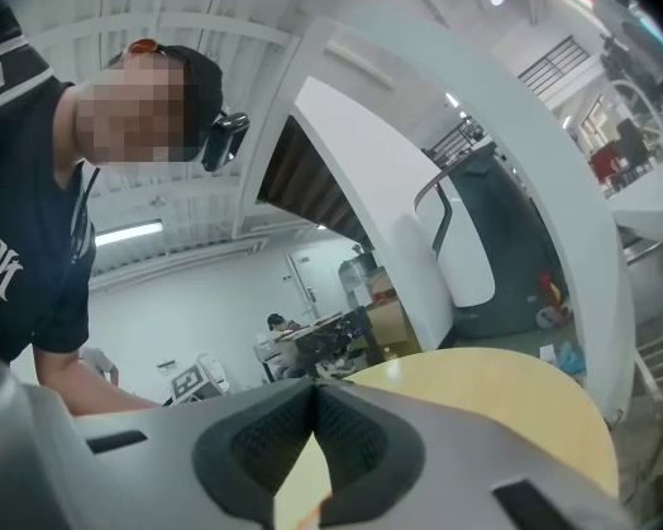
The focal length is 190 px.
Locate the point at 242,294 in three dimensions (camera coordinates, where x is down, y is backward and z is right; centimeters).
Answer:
(49.9, -312.3, -156.9)

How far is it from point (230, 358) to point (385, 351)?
255.8cm

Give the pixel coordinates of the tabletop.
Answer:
(502, 394)

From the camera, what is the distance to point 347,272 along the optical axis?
253.4 centimetres

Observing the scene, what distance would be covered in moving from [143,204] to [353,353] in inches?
100.15

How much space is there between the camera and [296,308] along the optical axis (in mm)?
3561

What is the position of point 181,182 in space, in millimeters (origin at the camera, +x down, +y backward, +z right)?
(-960, -1694, -1627)

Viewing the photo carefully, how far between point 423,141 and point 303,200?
5.31 meters

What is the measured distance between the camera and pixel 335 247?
4.76 metres

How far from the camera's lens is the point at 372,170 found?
146.5 cm

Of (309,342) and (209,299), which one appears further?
(209,299)

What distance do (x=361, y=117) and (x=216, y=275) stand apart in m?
3.27

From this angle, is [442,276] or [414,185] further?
[414,185]

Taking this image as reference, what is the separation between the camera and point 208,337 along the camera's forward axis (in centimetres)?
252.0

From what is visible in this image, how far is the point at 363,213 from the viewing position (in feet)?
3.89

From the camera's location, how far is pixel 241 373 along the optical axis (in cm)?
253.0

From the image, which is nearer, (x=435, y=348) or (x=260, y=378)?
(x=435, y=348)

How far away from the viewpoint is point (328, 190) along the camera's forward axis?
97.67 inches
